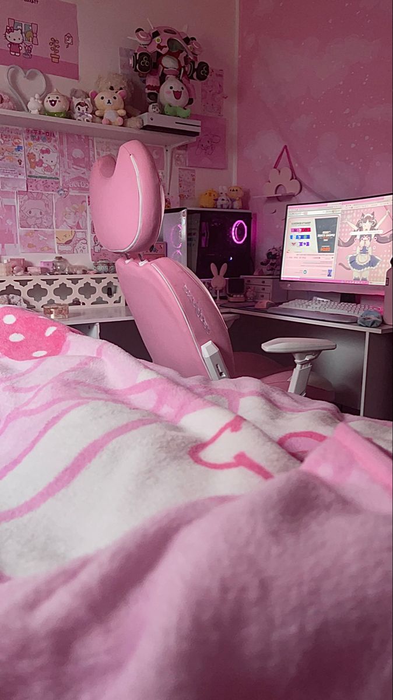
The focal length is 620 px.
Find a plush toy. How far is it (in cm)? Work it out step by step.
Location: (168, 59)
Endpoints: (136, 41), (206, 78)
Size in the image = √((206 − 136)² + (78 − 41)²) = 79 px
Physical size ≈ 36.5 cm
Distance = focal length × physical size ÷ size in the image = 620 × 36.5 ÷ 79 = 286.5 cm
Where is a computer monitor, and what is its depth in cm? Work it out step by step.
Location: (337, 246)
Endpoints: (281, 262), (391, 231)
Size in the image = √((391 − 281)² + (262 − 231)²) = 114 px
Physical size ≈ 37.0 cm
Distance = focal length × physical size ÷ size in the image = 620 × 37.0 ÷ 114 = 201.2 cm
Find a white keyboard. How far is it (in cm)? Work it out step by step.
Location: (322, 309)
Endpoints: (266, 309), (379, 312)
Size in the image = √((379 − 266)² + (312 − 309)²) = 113 px
Physical size ≈ 46.4 cm
Distance = focal length × physical size ÷ size in the image = 620 × 46.4 ÷ 113 = 254.6 cm
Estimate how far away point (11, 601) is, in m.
2.114
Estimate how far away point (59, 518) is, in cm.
233.3
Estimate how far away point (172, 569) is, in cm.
189.0
